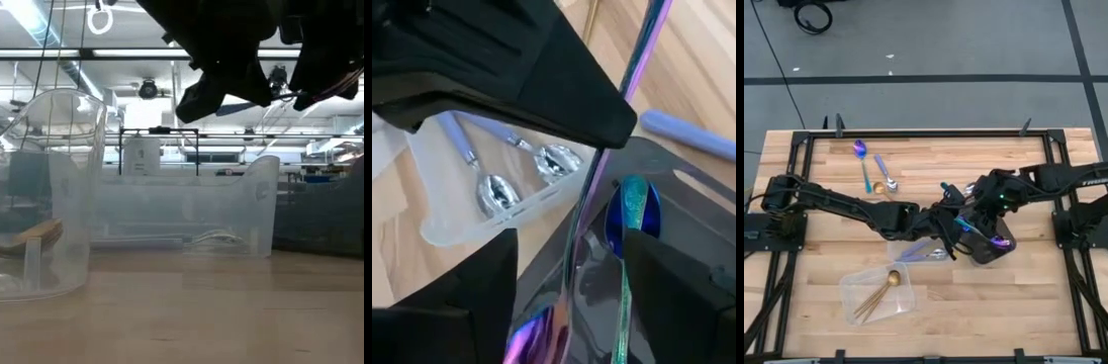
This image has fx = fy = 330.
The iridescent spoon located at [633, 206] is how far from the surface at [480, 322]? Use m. 0.212 metres.
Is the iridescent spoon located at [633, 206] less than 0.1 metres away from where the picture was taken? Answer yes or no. No.
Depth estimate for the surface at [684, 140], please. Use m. 0.271 metres.
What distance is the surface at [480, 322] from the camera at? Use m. 0.061 metres.
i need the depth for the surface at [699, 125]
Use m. 0.276 metres.
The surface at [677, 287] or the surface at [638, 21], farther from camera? The surface at [638, 21].
